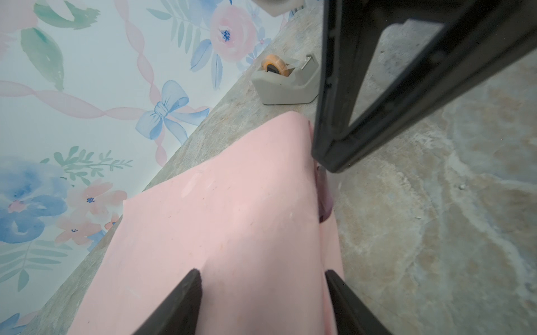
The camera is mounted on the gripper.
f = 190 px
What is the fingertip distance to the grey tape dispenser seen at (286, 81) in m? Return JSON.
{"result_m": 0.256}
